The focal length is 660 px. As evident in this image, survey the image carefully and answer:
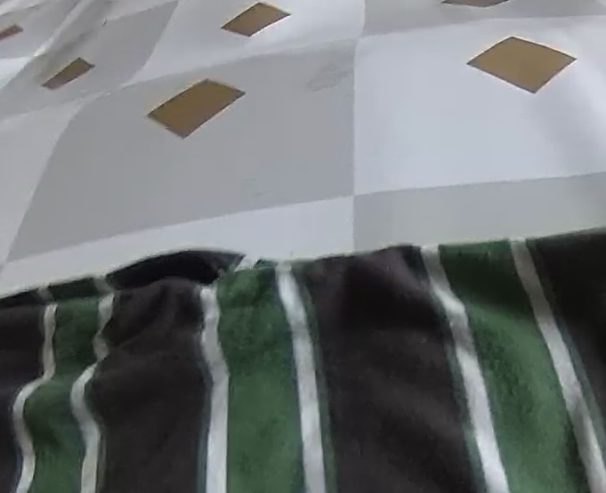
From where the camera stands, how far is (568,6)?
0.440 meters

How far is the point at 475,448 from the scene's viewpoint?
166 millimetres

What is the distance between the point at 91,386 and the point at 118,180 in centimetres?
13.7

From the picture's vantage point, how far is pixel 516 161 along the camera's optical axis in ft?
0.883

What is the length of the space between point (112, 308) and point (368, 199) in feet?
0.358

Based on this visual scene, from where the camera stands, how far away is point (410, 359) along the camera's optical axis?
7.47 inches

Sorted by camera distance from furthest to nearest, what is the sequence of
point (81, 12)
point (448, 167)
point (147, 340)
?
point (81, 12) → point (448, 167) → point (147, 340)

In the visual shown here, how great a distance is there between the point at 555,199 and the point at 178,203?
16.1cm

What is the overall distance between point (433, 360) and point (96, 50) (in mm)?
492

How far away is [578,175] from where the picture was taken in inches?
10.07

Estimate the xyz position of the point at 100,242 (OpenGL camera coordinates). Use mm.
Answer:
(-92, 5, -292)

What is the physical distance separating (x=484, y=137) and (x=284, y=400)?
15.6cm

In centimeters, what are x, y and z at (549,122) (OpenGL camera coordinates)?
(10.8, 6.0, -28.5)

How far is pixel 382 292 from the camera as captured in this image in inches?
7.81

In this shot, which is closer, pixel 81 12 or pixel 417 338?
pixel 417 338

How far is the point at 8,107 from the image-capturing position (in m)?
0.526

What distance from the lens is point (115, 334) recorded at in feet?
0.732

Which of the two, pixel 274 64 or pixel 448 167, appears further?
pixel 274 64

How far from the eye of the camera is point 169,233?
28.3 centimetres

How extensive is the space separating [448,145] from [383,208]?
47mm

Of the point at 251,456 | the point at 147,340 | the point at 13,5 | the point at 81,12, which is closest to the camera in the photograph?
the point at 251,456

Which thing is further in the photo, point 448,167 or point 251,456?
point 448,167

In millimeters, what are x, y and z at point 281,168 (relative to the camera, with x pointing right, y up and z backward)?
(-10, 35, -296)
